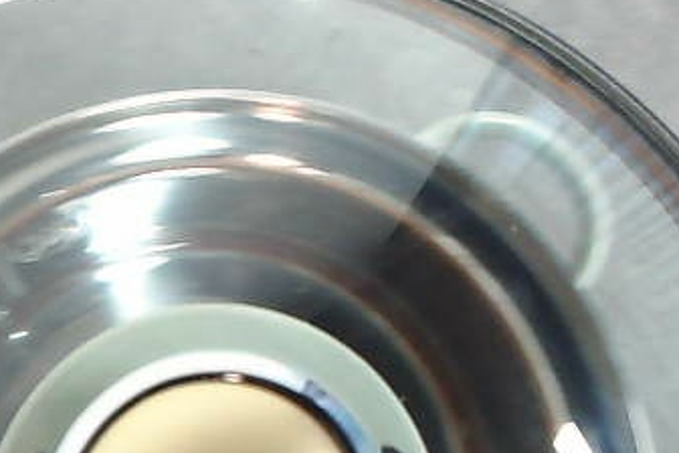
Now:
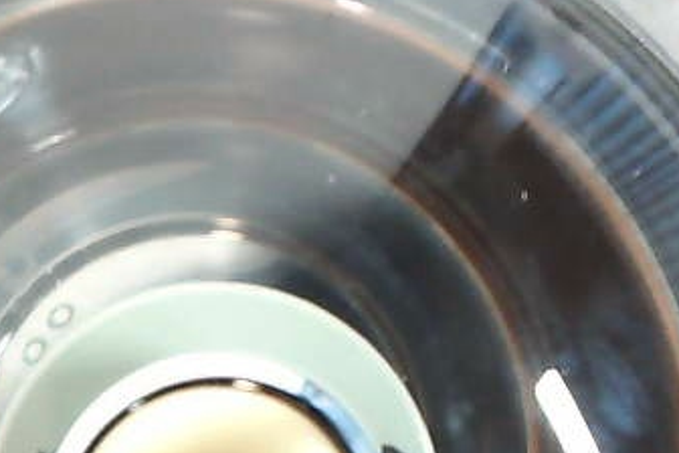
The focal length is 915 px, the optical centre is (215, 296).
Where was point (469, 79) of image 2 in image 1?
[390, 213]
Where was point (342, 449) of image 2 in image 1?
moved
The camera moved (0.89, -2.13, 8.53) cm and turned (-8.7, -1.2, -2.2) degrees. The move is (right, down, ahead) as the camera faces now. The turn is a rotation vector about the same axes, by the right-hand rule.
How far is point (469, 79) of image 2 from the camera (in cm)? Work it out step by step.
Same point in image 1: (390, 213)
Lens distortion: small
Without the rotation = (390, 213) rotated by (8.7, 1.2, 2.2) degrees = (421, 77)
Shift in x = 421 - 469 = -48 px
Pixels from centre = 421 - 215 = 206 px
Depth = (focal length × move right - pixels from centre × move ahead) / shift = (915 × 0.89 - 206 × 8.53) / (-48) = (814.35 - 1757.18) / (-48) = -942.83 / (-48) = 19.6 cm
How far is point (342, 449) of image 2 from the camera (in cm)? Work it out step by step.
Same point in image 1: it moved, so can't triangulate
Depth ≈ 11.8 cm
